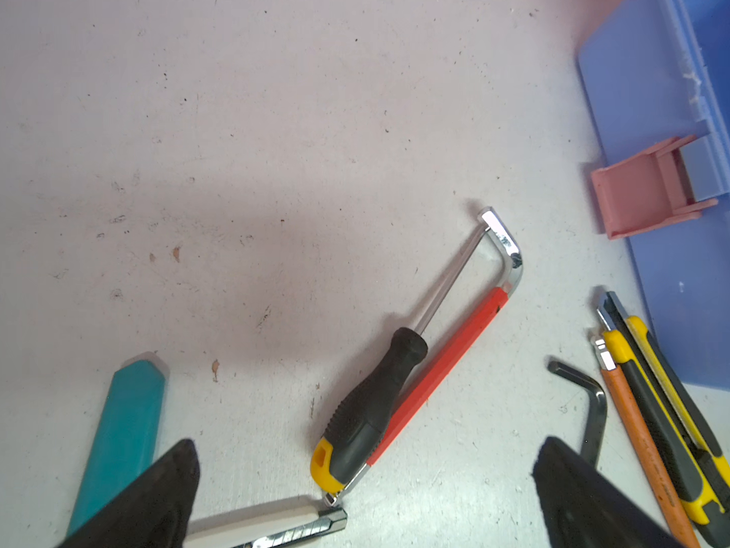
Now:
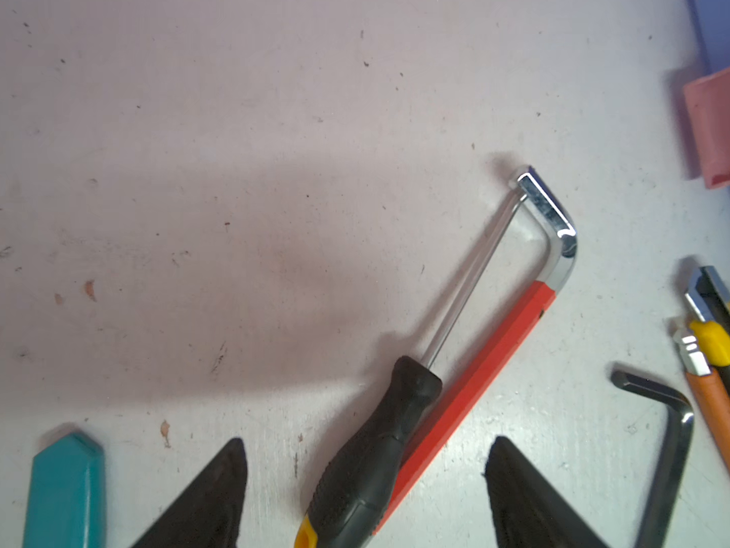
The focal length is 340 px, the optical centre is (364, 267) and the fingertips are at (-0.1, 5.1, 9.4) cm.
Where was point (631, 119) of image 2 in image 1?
[558, 189]
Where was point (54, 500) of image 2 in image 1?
[125, 409]
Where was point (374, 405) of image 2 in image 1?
[376, 363]
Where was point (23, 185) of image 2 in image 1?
[141, 174]
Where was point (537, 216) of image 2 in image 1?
[496, 242]
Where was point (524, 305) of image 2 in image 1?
[486, 303]
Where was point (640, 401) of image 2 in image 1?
[569, 388]
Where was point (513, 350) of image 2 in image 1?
[478, 334]
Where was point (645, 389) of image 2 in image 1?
[572, 375]
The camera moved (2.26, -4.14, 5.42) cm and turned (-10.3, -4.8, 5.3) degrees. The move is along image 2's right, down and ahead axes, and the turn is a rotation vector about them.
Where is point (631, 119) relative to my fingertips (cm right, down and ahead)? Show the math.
Same point in image 1: (558, 189)
Lens distortion: small
Without the rotation = (558, 189) rotated by (10.3, 4.8, -5.3) degrees = (601, 93)
Shift in x = 601 - 631 = -30 px
Pixels from centre = 601 - 364 = 237 px
Depth = (focal length · move right - pixels from centre · move ahead) / shift = (340 · 2.26 - 237 · 5.42) / (-30) = (768.4 - 1284.54) / (-30) = -516.14 / (-30) = 17.2 cm
Right of the camera ≈ 13.5 cm
Down from the camera ≈ -7.0 cm
Offset = (right, down, depth) - fingertips = (13.5, -7.0, 17.2) - (-0.1, 5.1, 9.4) = (13.6, -12.1, 7.8) cm
If I closed now, would that point be between the fingertips? no
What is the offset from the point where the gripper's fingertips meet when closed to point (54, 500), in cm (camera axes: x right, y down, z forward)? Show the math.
Same point in image 1: (125, 409)
Lens distortion: small
Without the rotation = (125, 409) rotated by (10.3, 4.8, -5.3) degrees = (187, 354)
Shift in y = 354 - 500 = -146 px
Pixels from centre = 354 - 267 = 87 px
Depth = (focal length · move down - pixels from centre · move ahead) / shift = (340 · (-4.14) - 87 · 5.42) / (-146) = (-1407.6 - 471.54) / (-146) = -1879.14 / (-146) = 12.9 cm
Right of the camera ≈ -11.8 cm
Down from the camera ≈ 8.3 cm
Offset = (right, down, depth) - fingertips = (-11.8, 8.3, 12.9) - (-0.1, 5.1, 9.4) = (-11.7, 3.2, 3.5) cm
If I closed now, would that point be between the fingertips? no
